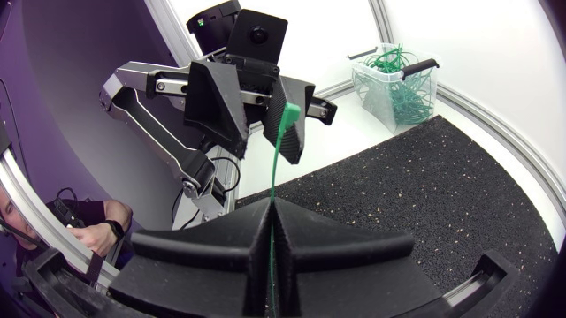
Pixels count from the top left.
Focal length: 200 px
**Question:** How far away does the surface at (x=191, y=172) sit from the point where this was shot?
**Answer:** 38.4 centimeters

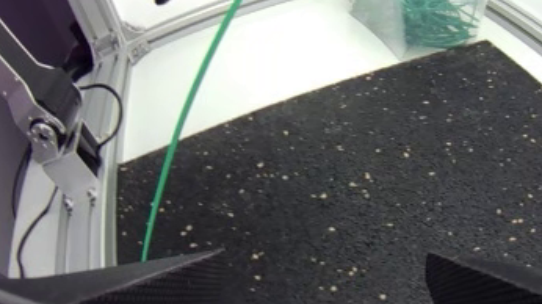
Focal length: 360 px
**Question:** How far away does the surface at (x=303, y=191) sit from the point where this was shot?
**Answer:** 36.3 centimeters

